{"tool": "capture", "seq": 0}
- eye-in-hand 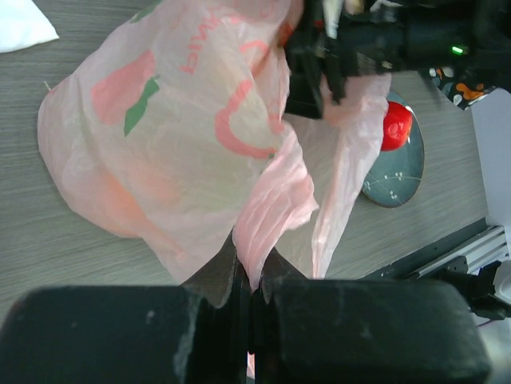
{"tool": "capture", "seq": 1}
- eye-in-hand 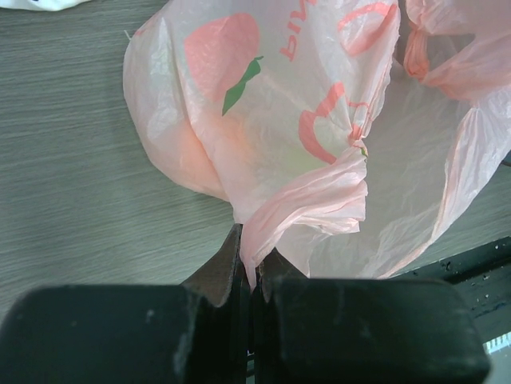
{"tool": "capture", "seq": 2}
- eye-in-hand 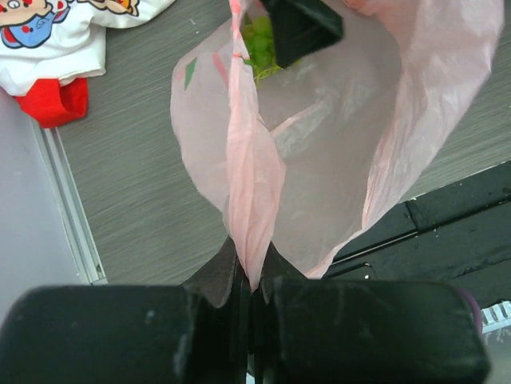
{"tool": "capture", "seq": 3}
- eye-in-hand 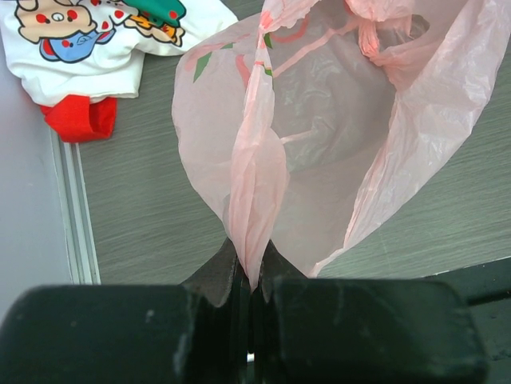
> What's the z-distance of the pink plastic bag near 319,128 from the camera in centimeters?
Approximately 39.0 centimeters.
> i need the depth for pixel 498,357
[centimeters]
Approximately 34.6 centimeters.
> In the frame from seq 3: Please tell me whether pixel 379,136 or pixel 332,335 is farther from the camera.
Pixel 379,136.
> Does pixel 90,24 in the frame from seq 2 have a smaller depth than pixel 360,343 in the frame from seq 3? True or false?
False.
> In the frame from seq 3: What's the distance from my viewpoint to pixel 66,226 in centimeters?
Approximately 44.8 centimeters.
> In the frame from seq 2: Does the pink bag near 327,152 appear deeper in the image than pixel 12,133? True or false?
False.
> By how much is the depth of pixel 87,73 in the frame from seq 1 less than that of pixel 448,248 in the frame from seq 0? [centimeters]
37.7 centimeters.
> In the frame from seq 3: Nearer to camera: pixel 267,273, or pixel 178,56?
Pixel 267,273.
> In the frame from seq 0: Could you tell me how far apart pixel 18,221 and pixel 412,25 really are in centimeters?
Approximately 39.8 centimeters.
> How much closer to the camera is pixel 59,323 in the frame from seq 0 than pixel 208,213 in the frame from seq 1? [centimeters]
30.8 centimeters.
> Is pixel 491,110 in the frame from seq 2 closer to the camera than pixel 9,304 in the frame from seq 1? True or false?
False.
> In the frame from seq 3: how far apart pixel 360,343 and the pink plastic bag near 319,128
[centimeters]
Approximately 37.9 centimeters.
